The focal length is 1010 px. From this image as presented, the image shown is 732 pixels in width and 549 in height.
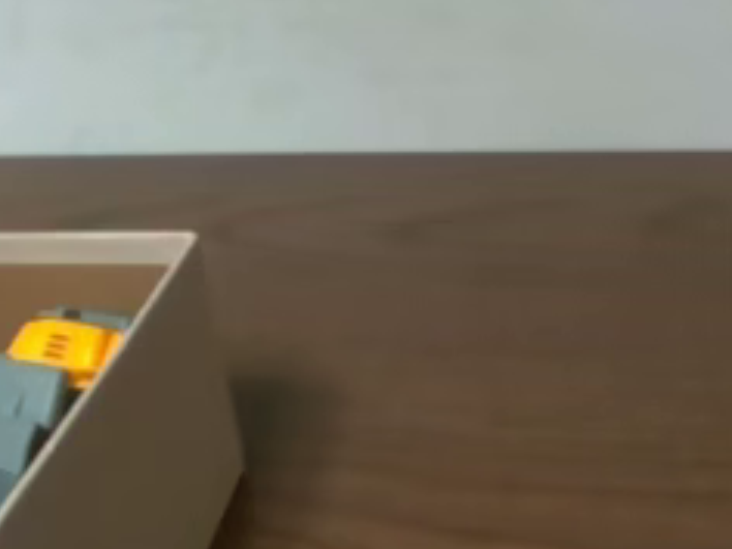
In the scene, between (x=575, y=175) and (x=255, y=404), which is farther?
(x=575, y=175)

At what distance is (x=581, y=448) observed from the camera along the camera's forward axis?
37.5cm

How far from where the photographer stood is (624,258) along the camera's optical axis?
49.3 centimetres

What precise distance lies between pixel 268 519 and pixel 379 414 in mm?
70

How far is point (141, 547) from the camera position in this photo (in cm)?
28.6

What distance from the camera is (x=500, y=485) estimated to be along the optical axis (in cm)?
36.3

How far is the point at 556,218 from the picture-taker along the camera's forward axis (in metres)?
0.54

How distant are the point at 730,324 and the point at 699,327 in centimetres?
1.3

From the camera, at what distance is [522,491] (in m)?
0.36

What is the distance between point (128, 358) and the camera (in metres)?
0.28

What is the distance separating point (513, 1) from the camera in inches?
22.14

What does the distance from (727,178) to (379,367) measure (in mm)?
244

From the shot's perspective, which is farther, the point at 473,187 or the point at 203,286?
the point at 473,187

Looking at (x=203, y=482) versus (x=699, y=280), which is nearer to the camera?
(x=203, y=482)

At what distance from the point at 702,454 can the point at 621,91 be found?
10.65 inches

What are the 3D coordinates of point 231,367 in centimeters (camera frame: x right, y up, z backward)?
(-6.0, -4.1, -44.7)

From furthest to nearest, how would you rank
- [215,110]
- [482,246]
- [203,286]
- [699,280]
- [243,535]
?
[215,110] → [482,246] → [699,280] → [243,535] → [203,286]

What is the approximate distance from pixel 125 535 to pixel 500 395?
0.592ft

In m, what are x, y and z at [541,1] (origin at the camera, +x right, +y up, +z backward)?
(0.097, 0.151, -0.559)

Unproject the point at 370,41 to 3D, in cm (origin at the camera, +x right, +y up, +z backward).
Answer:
(0.3, 13.7, -59.3)

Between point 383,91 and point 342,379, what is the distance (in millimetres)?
238

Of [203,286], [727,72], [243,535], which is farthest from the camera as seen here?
[727,72]

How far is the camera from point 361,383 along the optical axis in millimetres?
425
